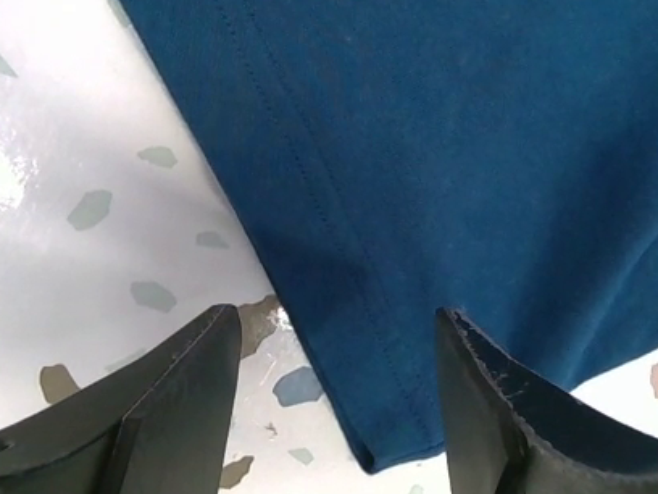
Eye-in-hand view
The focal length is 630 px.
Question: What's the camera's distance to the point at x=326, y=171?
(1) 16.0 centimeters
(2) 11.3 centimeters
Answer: (1) 16.0 centimeters

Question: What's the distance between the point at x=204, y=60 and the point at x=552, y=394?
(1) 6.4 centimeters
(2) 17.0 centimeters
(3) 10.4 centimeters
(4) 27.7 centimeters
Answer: (3) 10.4 centimeters

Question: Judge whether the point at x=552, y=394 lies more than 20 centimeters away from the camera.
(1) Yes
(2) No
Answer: (2) No

